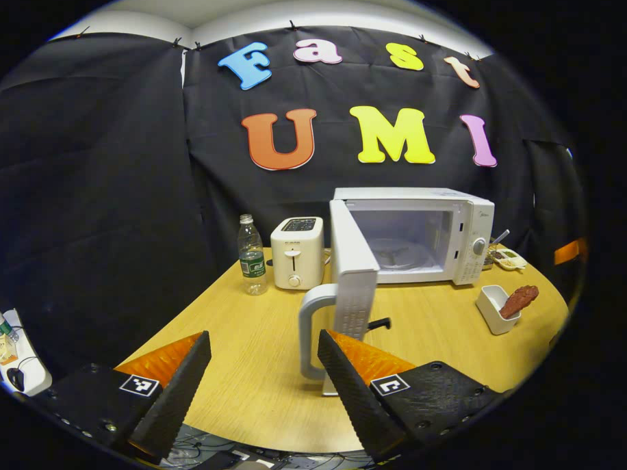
[request] Let me know the depth of the point at 144,121. I need it in millimetres. Roughly is fine. Don't use digits.
[reply] Five hundred thirty-two millimetres.
[request] More than 300 millimetres between the camera and the white toaster located at 297,253? Return a boolean.
[reply] True
[request] I'd like the distance from the camera to the white microwave located at 436,229. I need it in millimetres. Roughly is fine. Don't use digits.
[reply] Five hundred thirty millimetres.
[request] Judging from the image, how far is the point at 144,121 from the point at 446,159, in millimetres? Roughly is fine. Don't use digits.
[reply] One thousand two hundred forty-one millimetres.
[request] camera to the point at 134,209 distance pls
I need it in millimetres. Roughly is fine. Don't use digits.
[reply] Five hundred sixty-three millimetres.
[request] From the camera, how far is the point at 446,159, in millimetres? Roughly is fine. Don't use digits.
[reply] Seven hundred eighty-three millimetres.
